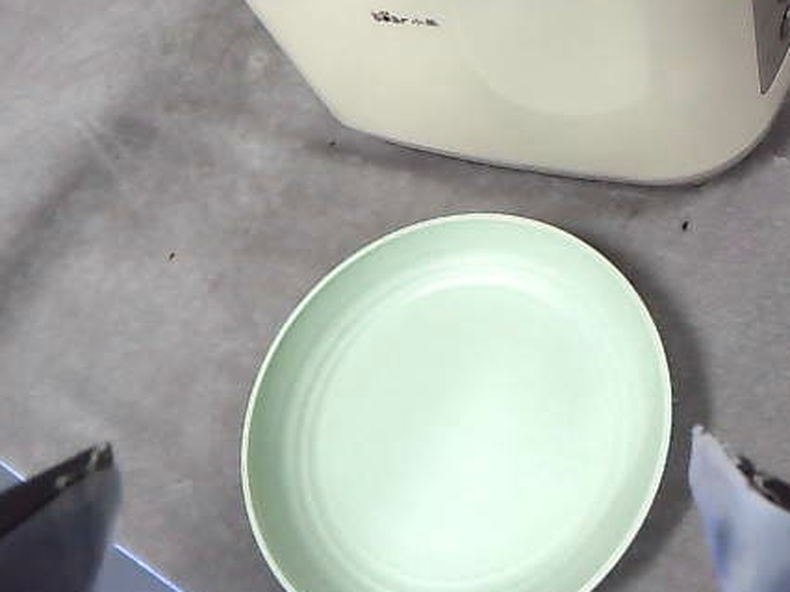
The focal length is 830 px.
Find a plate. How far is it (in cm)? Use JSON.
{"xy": [457, 429], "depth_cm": 38.6}
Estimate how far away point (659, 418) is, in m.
0.335
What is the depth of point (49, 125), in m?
0.629
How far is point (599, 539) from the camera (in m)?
0.333
